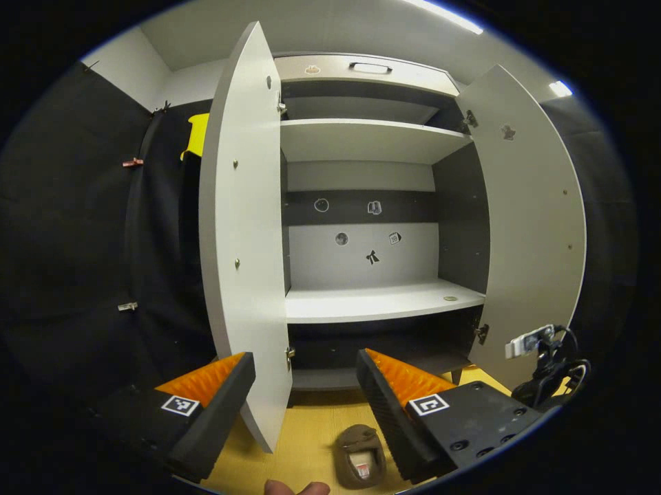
Query: From this vantage point, how far off is the spot at x=258, y=86?
Result: around 223 mm
Query: Looking at this photo, what's the depth of the spot at x=413, y=396?
Result: around 77 mm
Query: The spot at x=261, y=388 further away than the spot at x=412, y=248? Yes or no?
Result: no
